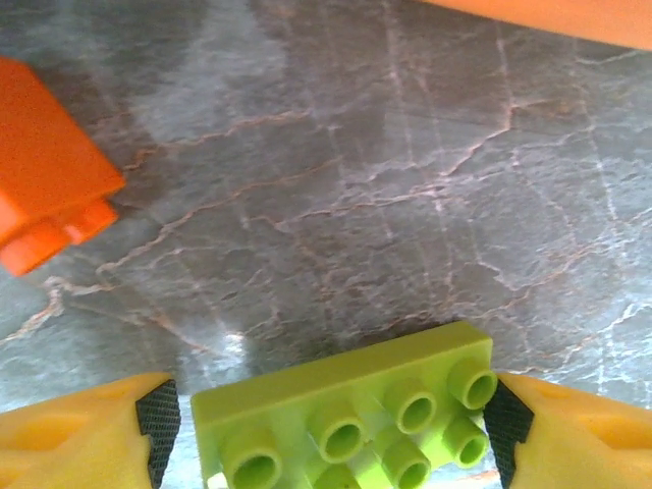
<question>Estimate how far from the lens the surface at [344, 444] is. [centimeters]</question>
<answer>7.9 cm.</answer>
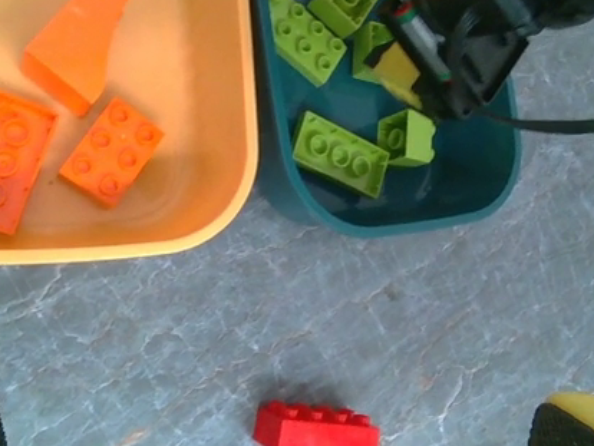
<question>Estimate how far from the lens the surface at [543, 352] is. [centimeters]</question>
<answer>43.8 cm.</answer>
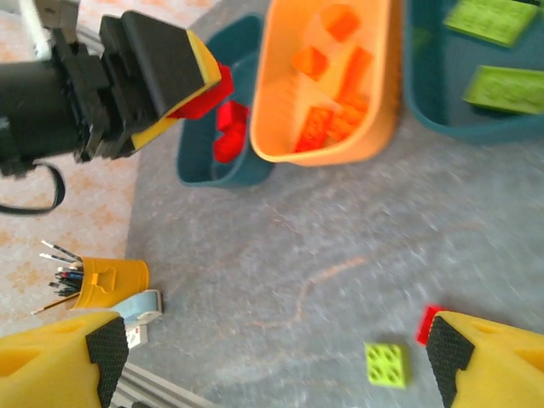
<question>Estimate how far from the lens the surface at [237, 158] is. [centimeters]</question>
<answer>50.7 cm.</answer>
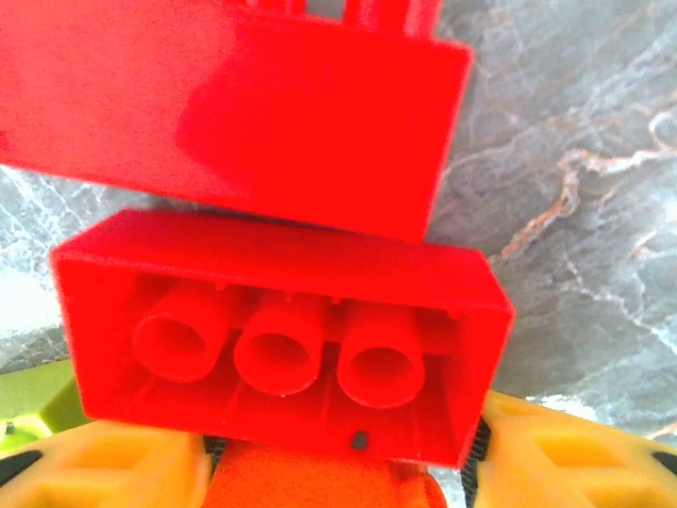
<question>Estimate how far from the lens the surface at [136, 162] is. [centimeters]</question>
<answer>4.2 cm.</answer>
